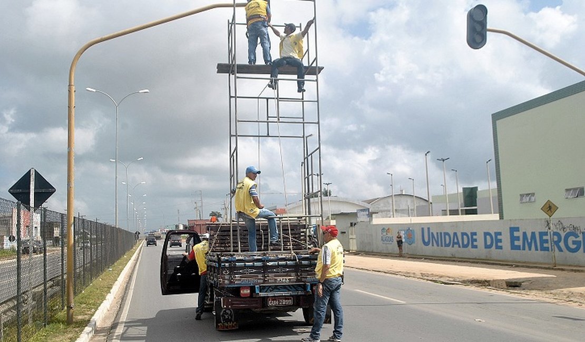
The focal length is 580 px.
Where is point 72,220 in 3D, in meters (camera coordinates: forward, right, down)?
(10.90, -4.15, 0.94)

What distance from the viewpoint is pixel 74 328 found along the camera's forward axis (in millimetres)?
10531

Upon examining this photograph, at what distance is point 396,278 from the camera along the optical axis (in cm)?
2188

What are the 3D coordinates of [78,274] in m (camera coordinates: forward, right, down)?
(15.76, -5.84, 2.82)

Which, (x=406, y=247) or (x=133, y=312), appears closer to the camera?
(x=133, y=312)

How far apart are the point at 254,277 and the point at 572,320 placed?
6.25m

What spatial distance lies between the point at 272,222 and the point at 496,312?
539 cm

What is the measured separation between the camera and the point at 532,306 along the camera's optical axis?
42.8 feet

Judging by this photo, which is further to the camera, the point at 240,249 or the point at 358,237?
the point at 358,237

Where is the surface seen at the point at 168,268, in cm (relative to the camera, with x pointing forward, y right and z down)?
(1305, -279, 220)

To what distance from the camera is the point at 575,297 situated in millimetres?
15266

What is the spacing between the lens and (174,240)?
153ft

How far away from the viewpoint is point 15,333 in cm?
839

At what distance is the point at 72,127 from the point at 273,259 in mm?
4861

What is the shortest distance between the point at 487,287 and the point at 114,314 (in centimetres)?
1149

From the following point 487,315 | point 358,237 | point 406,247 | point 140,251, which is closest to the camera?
point 487,315

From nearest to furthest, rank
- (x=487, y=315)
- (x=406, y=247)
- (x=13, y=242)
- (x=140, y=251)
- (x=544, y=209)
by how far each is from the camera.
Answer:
(x=13, y=242), (x=487, y=315), (x=544, y=209), (x=406, y=247), (x=140, y=251)

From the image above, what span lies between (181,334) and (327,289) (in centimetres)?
308

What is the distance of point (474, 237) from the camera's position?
1204 inches

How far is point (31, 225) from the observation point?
9203 millimetres

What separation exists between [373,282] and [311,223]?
31.8 ft

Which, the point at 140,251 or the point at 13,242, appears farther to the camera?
the point at 140,251

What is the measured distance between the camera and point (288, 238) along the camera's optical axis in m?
10.5
